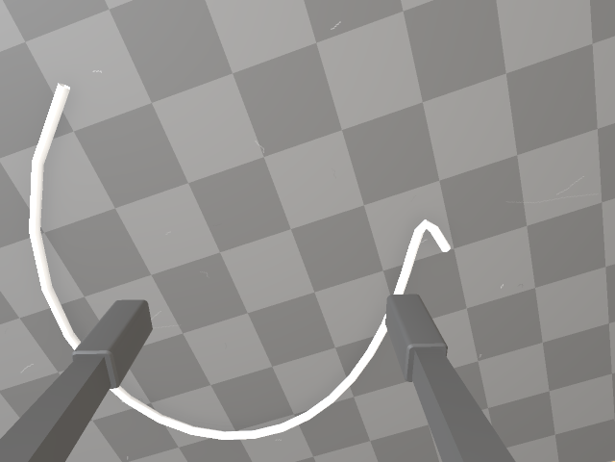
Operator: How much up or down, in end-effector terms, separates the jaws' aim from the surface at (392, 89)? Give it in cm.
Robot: Should be 5.7 cm up.
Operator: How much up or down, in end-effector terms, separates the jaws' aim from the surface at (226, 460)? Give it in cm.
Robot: Should be 18.7 cm down.
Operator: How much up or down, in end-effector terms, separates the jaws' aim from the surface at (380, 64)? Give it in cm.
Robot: Should be 6.7 cm up.
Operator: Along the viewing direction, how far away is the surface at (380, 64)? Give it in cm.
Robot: I'd say 18.8 cm.
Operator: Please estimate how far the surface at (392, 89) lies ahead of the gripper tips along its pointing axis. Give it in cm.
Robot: Close to 10.8 cm.
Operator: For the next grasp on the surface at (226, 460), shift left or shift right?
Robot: Left, that's it.
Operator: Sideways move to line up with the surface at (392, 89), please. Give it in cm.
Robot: Should be 5.4 cm to the right.
